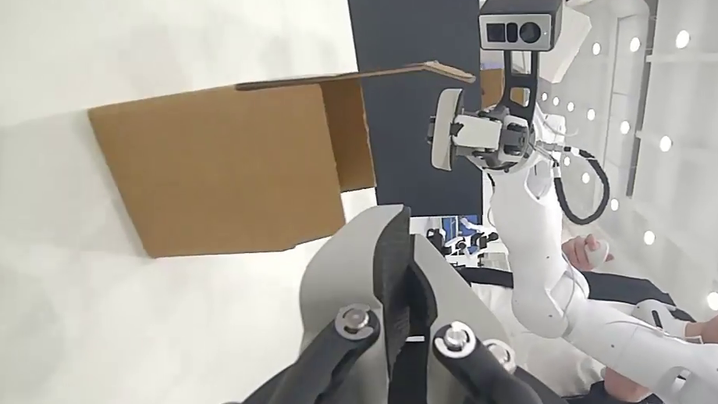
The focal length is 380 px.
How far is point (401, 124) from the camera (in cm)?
115.4
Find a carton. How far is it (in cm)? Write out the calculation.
Pixel: (223, 171)
Edge pixels: (278, 83), (297, 244)
Size in pixels = √((297 − 278)² + (244 − 83)²) = 162 px
Physical size ≈ 7.6 cm
Distance = focal length × physical size ÷ size in pixels = 380 × 7.6 ÷ 162 = 17.8 cm
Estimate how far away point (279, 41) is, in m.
0.35
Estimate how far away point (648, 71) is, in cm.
688.0
